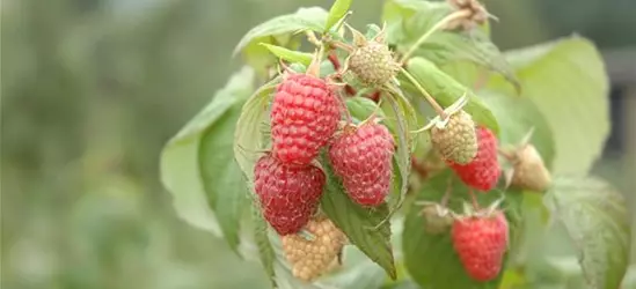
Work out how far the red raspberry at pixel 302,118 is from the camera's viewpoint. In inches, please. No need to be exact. 19 inches.
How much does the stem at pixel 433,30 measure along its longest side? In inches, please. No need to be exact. 1 inch end to end.
